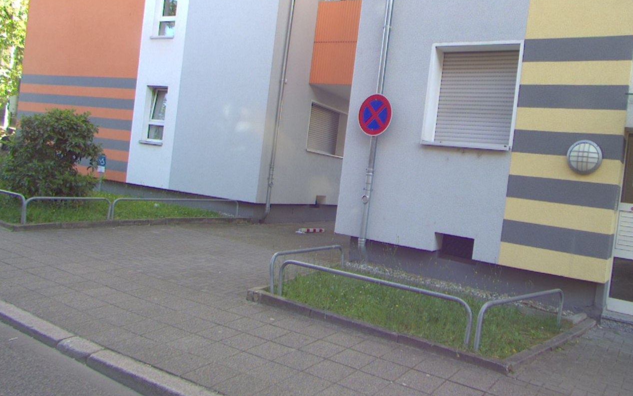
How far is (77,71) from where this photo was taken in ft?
51.9

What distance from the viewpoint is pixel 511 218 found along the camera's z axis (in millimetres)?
6015

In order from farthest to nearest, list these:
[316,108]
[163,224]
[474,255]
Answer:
[316,108], [163,224], [474,255]

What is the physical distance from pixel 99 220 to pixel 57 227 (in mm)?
781

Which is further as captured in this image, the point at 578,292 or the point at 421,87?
the point at 421,87

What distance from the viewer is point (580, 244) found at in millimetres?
5487

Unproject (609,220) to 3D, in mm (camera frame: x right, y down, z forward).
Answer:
(3386, 256, 5325)

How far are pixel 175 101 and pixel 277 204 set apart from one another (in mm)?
3863

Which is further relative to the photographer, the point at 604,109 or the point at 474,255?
the point at 474,255

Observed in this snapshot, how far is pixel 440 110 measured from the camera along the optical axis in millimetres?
6950

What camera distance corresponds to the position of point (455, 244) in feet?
22.1

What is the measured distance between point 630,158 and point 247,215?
8.85m

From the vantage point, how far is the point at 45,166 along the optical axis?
32.0 ft

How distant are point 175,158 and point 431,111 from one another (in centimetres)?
859

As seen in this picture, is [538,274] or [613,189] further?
[538,274]

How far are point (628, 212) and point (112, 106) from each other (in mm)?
13613

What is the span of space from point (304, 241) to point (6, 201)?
222 inches

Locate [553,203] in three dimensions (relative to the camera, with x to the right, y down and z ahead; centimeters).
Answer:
(289, 7, 569)

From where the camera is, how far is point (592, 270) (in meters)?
5.41

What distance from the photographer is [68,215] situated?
950 cm

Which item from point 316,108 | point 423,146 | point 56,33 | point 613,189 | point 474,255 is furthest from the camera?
point 56,33

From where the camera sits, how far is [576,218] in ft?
18.2

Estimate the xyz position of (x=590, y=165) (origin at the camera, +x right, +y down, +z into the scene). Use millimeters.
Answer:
(3183, -359, 5385)
